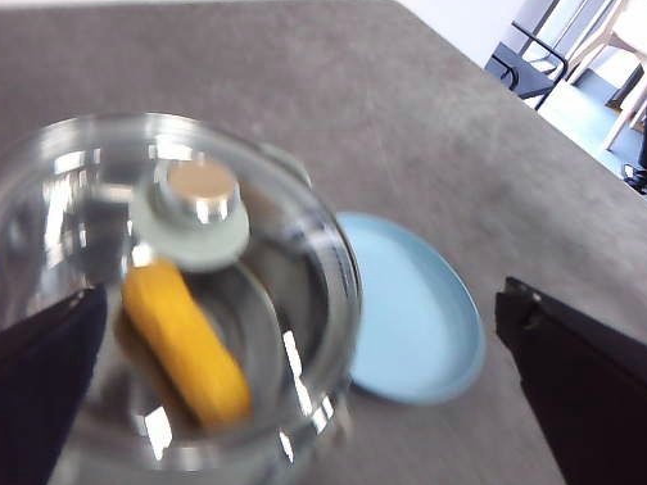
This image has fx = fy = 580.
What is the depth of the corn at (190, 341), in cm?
34.4
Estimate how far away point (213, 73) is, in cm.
76.5
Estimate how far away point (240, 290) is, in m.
0.467
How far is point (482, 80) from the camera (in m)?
1.036
